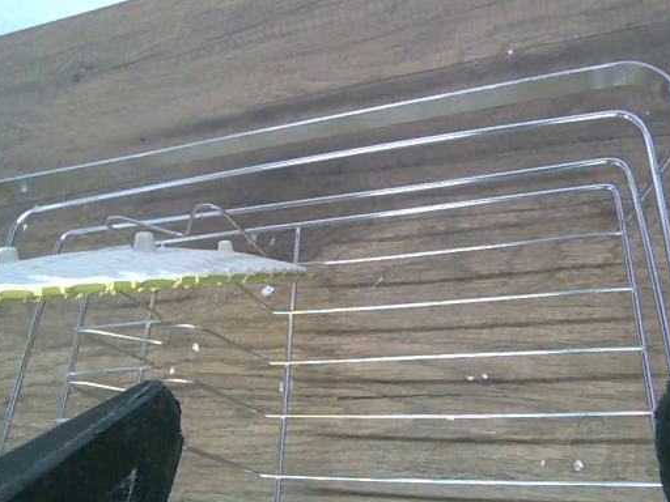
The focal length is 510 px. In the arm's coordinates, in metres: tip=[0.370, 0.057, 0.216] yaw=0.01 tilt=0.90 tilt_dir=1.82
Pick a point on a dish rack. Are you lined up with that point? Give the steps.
Dish rack: pixel (517, 309)
Going straight down, the gripper lands at: (524, 444)
Error right in the image ≈ 0.002 m
Error up in the image ≈ 0.073 m
Image right, in the arm's axes = (cos(yaw), sin(yaw)) = (cos(0.01), sin(0.01)) = (1.000, 0.010)
Image up, in the arm's axes = (-sin(yaw), cos(yaw)) = (-0.010, 1.000)
Move = error right · image right + error up · image up = 0.002 · (1.000, 0.010) + 0.073 · (-0.010, 1.000) = (0.001, 0.073) m
Goal = tip + move = (0.370, 0.057) + (0.001, 0.073) = (0.371, 0.130) m
Length of the move = √(0.001² + 0.073²) = 0.073 m
Lined up (within 0.02 m)? 0.073 ≥ 0.02, so no
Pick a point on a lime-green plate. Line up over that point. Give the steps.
Lime-green plate: pixel (138, 268)
Going straight down, the gripper lands at: (524, 444)
Error right in the image ≈ -0.124 m
Error up in the image ≈ 0.057 m
Image right, in the arm's axes = (cos(yaw), sin(yaw)) = (cos(0.01), sin(0.01)) = (1.000, 0.010)
Image up, in the arm's axes = (-sin(yaw), cos(yaw)) = (-0.010, 1.000)
Move = error right · image right + error up · image up = -0.124 · (1.000, 0.010) + 0.057 · (-0.010, 1.000) = (-0.125, 0.056) m
Goal = tip + move = (0.370, 0.057) + (-0.125, 0.056) = (0.245, 0.113) m
Length of the move = √((-0.125)² + 0.056²) = 0.137 m
Lined up before the move (within 0.02 m)? 0.137 ≥ 0.02, so no
